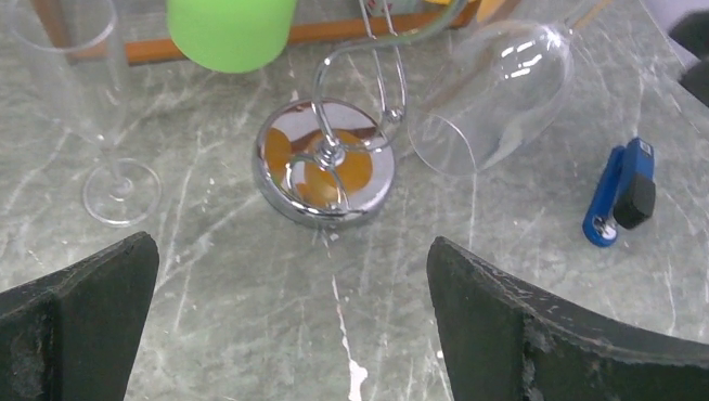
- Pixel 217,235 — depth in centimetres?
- 41.6 cm
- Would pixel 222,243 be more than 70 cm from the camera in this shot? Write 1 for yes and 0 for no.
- 0
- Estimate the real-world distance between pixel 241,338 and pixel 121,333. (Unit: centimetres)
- 28.1 cm
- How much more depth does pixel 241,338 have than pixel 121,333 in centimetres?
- 26.7 cm
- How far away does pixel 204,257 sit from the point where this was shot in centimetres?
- 40.4 cm
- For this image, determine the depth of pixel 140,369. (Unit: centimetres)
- 35.2 cm
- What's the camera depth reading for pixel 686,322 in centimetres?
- 51.8 cm
